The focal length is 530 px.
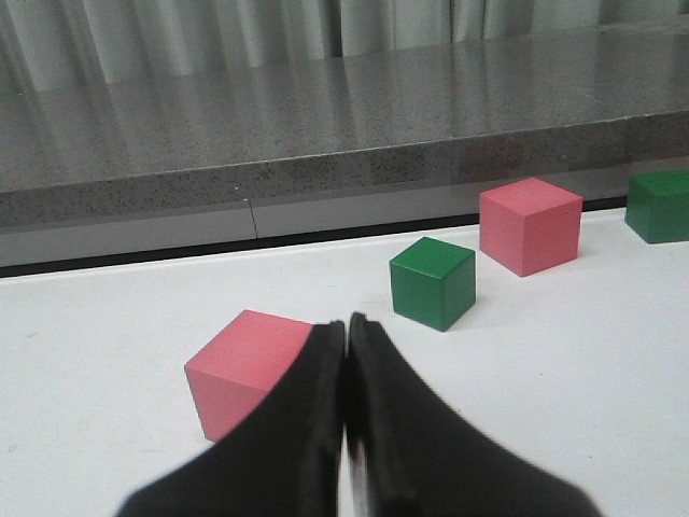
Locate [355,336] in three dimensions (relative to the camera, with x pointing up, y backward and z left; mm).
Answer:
(-22, -112, -2)

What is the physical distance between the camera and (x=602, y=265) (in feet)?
1.51

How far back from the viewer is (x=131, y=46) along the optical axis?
113.0 centimetres

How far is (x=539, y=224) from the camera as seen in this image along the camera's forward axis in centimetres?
44.0

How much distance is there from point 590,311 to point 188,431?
304 millimetres

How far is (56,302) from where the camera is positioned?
1.693 ft

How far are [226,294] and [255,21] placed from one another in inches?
30.49

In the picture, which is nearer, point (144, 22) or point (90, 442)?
point (90, 442)

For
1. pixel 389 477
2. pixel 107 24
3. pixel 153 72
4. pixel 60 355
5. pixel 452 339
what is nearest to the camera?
pixel 389 477

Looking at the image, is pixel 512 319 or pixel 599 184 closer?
pixel 512 319

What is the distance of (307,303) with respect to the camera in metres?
0.46

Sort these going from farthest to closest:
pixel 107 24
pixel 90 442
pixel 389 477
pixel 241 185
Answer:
pixel 107 24 → pixel 241 185 → pixel 90 442 → pixel 389 477

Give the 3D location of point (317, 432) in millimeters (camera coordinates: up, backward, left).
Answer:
(-28, -74, 4)

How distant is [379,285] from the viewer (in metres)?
0.47

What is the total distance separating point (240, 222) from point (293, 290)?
0.384ft

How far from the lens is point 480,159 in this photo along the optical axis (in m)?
0.52

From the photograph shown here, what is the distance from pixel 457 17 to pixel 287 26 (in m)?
0.35

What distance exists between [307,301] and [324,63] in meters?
0.71

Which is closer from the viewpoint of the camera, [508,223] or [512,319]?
[512,319]

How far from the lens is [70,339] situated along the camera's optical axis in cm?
45.6

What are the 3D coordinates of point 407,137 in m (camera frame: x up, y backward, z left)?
(0.098, -0.530, -0.062)

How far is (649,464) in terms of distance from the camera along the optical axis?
289 mm

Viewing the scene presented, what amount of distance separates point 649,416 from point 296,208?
0.36m
